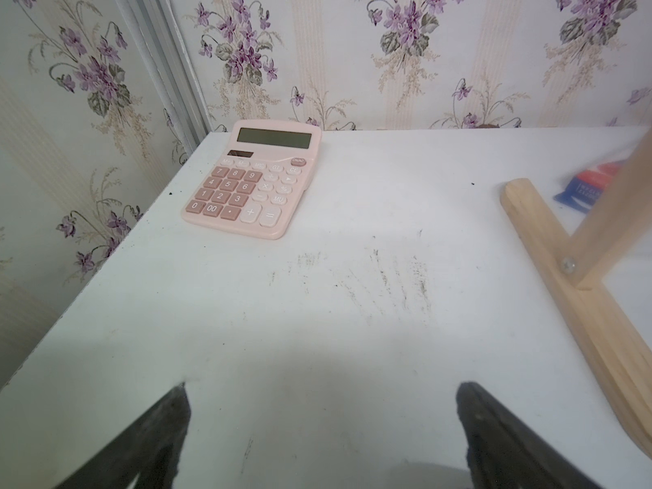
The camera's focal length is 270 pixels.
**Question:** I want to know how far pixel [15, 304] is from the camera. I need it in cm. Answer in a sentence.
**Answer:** The distance from the camera to pixel [15, 304] is 24.1 cm.

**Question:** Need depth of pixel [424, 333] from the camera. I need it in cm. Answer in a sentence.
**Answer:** Along the camera's viewing axis, pixel [424, 333] is 19.3 cm out.

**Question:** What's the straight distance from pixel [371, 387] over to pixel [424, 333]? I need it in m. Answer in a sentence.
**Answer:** The actual distance between pixel [371, 387] and pixel [424, 333] is close to 0.052 m.

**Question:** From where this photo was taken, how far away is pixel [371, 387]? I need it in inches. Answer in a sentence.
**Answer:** From the viewpoint of this photo, pixel [371, 387] is 6.9 in away.

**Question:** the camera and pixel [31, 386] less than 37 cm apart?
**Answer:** yes

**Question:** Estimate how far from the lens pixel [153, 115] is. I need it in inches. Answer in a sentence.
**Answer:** In camera coordinates, pixel [153, 115] has a depth of 15.1 in.

